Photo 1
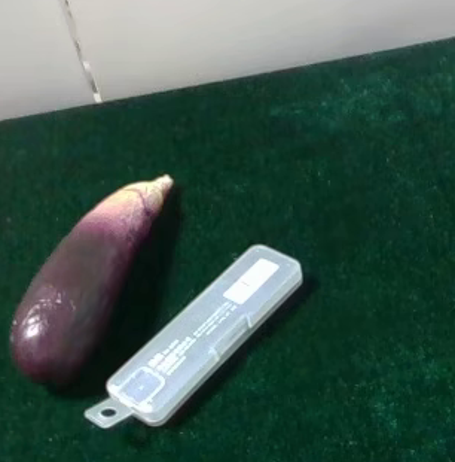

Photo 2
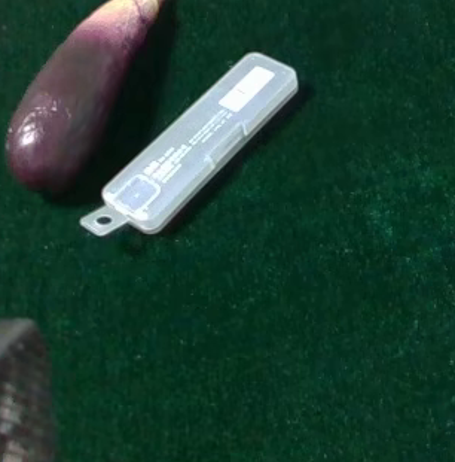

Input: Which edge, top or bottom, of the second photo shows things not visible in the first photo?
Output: bottom
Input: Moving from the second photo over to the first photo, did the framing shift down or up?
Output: up
